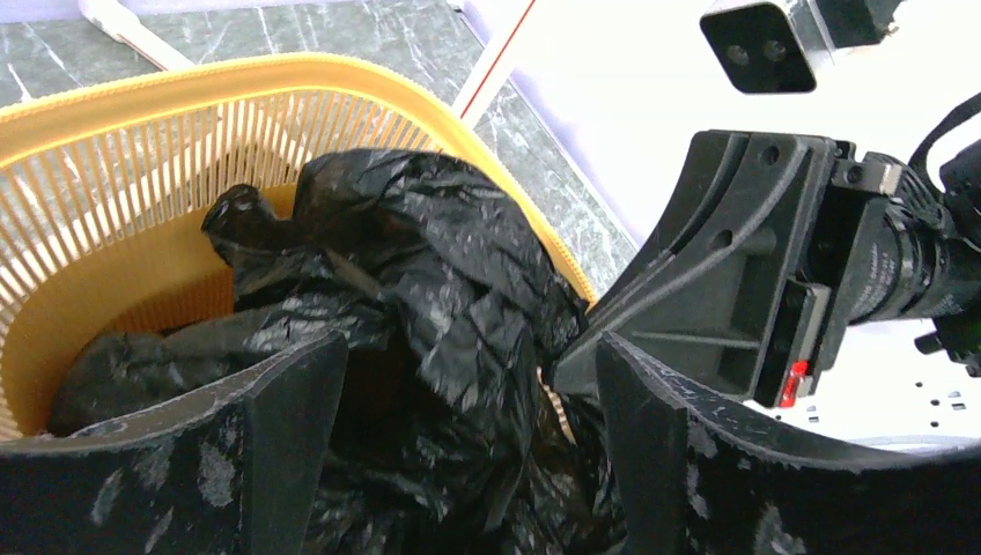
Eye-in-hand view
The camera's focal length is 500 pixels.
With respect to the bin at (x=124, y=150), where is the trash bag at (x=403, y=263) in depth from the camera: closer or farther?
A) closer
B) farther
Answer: A) closer
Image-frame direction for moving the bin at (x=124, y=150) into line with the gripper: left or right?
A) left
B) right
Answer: B) right
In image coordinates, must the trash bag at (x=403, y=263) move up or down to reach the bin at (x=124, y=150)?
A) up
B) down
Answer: A) up
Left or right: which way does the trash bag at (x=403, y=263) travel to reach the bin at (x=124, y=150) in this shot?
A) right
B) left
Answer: B) left
